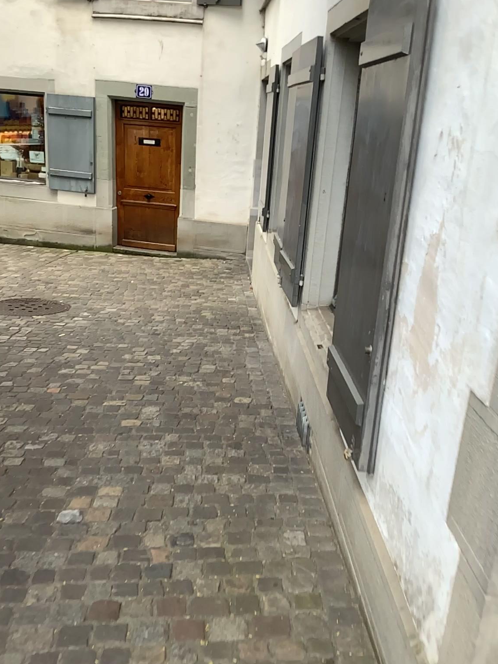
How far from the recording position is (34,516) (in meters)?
2.68

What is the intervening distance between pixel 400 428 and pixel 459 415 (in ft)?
1.49

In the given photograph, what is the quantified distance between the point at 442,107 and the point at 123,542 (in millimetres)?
1797

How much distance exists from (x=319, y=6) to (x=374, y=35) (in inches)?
79.4

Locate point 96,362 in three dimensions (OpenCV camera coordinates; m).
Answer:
(-1.00, 0.20, 4.57)

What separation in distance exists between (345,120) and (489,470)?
2339 millimetres

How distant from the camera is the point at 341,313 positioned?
2280 mm

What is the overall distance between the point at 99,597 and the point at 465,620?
1.21 meters

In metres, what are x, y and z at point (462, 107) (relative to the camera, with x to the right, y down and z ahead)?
(0.49, -0.51, 1.58)

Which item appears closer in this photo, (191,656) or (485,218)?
(485,218)

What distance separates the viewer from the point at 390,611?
1.90 metres

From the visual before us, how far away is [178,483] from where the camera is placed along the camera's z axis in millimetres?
2977

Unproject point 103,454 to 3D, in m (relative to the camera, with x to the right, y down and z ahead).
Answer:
(-0.68, 0.57, 3.25)

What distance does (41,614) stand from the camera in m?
2.10

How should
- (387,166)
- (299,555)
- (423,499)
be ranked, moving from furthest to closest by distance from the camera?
(299,555) → (387,166) → (423,499)

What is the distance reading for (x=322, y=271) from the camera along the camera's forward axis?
12.1ft

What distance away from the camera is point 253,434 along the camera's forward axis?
139 inches

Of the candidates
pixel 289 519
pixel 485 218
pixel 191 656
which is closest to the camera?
pixel 485 218

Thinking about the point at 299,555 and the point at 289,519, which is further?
the point at 289,519

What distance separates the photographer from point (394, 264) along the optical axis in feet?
6.60

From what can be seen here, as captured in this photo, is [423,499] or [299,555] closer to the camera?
[423,499]

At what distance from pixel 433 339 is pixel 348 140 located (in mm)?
1390

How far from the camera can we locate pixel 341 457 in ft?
8.68
